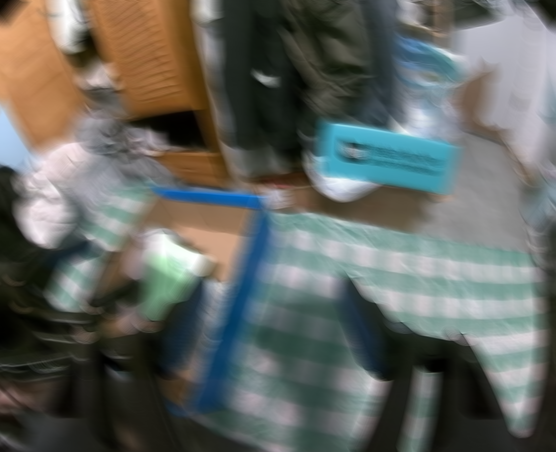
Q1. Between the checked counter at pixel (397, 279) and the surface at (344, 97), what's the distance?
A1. Roughly 385mm

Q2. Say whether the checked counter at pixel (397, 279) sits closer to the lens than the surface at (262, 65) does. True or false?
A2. True

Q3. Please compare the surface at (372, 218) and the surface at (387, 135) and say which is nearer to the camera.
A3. The surface at (387, 135)

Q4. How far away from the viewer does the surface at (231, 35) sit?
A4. Roughly 417mm

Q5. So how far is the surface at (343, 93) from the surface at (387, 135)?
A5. Roughly 137mm

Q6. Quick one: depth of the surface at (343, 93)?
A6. Roughly 430mm

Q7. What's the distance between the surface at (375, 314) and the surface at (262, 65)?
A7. Roughly 615mm

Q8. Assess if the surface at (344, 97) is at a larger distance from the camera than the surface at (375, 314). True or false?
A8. True

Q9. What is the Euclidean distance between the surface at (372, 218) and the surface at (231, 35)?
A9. Roughly 648mm

